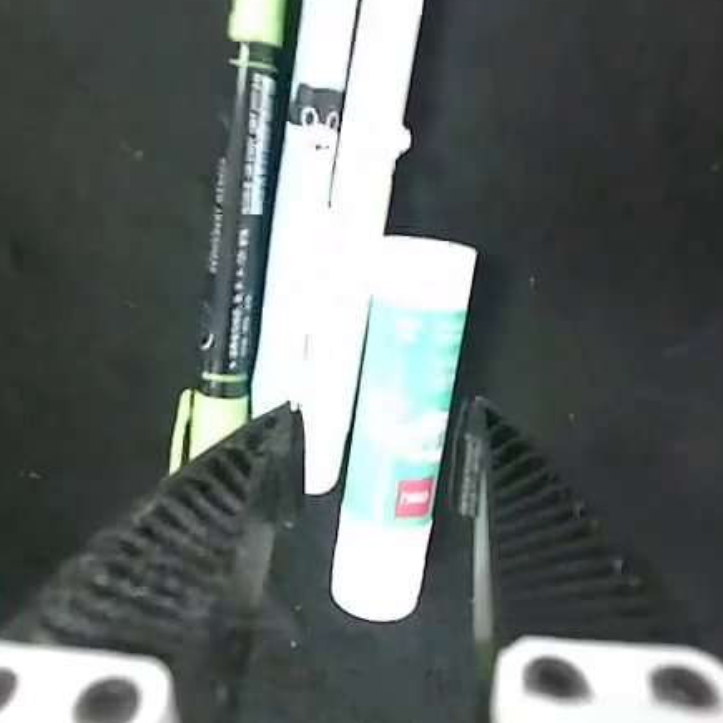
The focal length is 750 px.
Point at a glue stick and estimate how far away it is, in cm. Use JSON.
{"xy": [422, 276], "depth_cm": 15.0}
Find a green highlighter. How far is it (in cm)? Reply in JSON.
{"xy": [215, 409], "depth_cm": 16.8}
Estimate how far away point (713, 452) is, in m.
0.17
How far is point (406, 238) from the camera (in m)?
0.16
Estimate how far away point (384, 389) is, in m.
0.16
